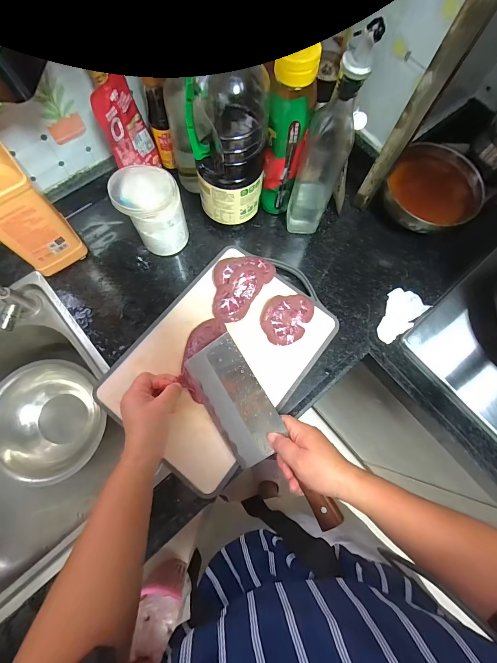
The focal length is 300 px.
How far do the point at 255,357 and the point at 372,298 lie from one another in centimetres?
24.1

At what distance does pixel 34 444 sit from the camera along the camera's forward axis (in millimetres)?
591

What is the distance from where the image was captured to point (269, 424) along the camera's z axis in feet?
1.307

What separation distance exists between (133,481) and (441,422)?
453 millimetres

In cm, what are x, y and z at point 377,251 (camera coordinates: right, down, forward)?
(24.1, -14.9, 55.9)

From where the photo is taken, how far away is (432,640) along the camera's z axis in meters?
0.181

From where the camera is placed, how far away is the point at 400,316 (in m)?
0.518

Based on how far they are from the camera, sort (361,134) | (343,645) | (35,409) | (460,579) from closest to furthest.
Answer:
(343,645) → (460,579) → (361,134) → (35,409)

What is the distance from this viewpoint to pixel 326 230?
56.4 cm

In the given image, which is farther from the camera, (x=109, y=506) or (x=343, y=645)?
(x=109, y=506)

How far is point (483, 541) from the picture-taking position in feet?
0.920

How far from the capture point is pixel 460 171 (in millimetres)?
528

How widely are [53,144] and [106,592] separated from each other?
22.61 inches

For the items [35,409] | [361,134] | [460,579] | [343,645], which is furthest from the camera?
[35,409]

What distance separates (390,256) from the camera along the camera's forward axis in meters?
0.557

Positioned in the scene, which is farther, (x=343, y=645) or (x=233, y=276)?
(x=233, y=276)

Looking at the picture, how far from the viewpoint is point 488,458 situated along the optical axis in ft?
1.516

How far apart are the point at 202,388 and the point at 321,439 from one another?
0.178 meters

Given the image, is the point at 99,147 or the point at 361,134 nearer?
the point at 99,147

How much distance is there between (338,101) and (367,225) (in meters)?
0.261

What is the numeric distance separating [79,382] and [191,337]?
305 millimetres

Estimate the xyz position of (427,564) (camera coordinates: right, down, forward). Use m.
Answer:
(0.176, 0.230, 0.295)

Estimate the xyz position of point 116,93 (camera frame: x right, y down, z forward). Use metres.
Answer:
(-0.186, -0.335, 0.422)
